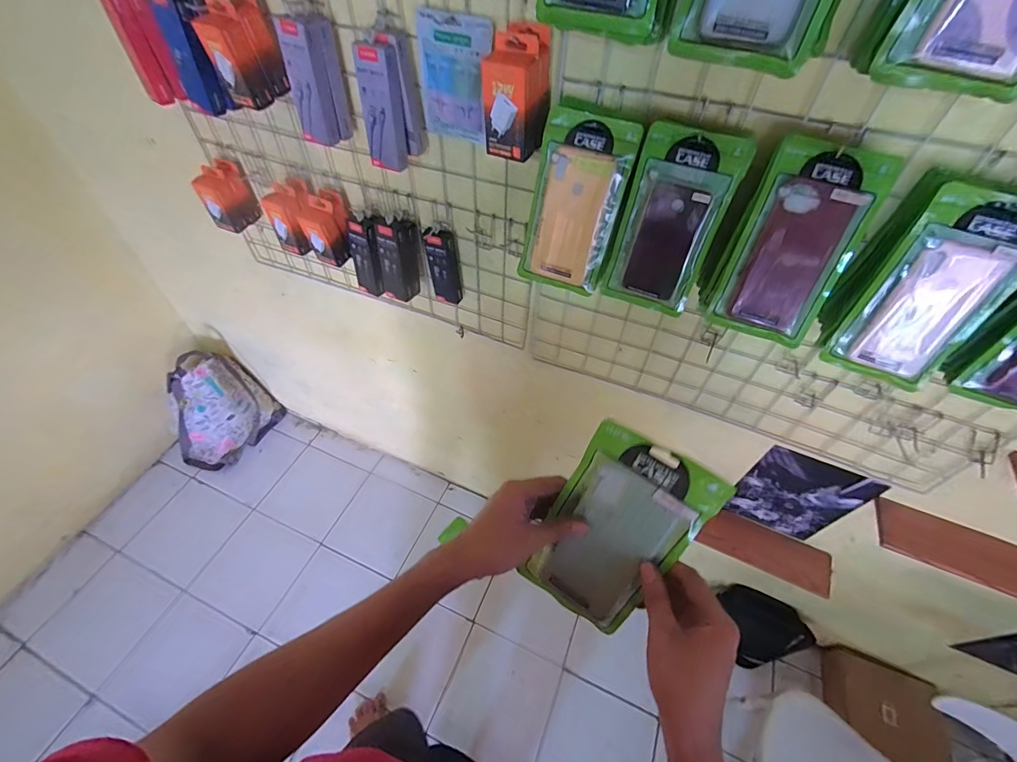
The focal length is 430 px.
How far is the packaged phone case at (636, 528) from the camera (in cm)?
38.5
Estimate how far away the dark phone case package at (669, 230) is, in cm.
52.7
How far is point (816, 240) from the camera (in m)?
0.478
